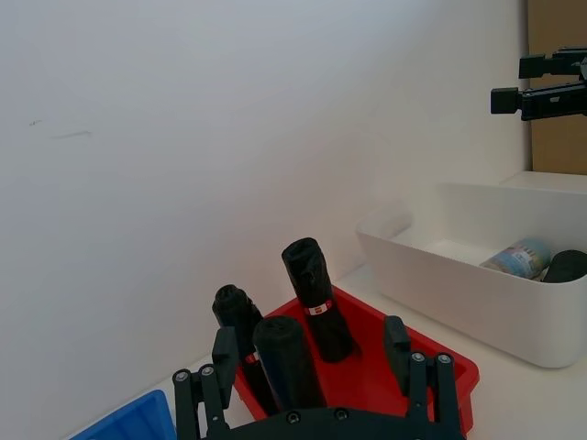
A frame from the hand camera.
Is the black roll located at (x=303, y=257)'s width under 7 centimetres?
yes

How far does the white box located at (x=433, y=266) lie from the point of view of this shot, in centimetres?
41.0 centimetres

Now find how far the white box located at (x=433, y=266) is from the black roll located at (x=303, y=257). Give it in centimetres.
15.0 centimetres

